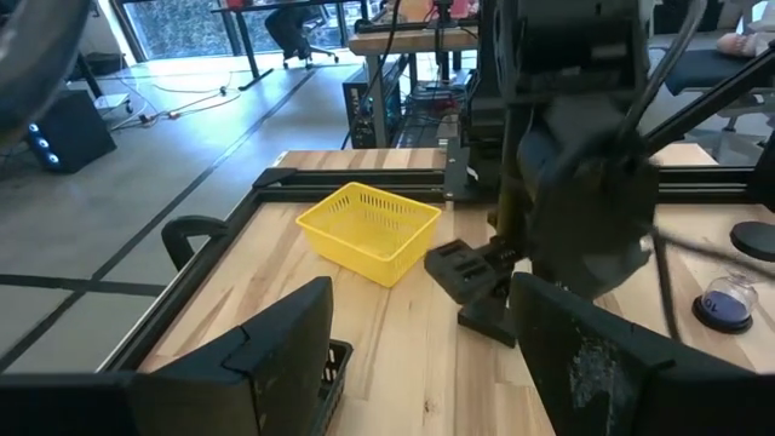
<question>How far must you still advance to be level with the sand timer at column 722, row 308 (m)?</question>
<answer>The sand timer at column 722, row 308 is 0.222 m ahead.</answer>
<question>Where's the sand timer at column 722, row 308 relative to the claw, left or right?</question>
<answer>Right, judging by the image.</answer>
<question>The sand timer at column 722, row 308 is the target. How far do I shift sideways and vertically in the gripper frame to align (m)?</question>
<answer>Go 0.304 m to the right and 0.147 m down.</answer>
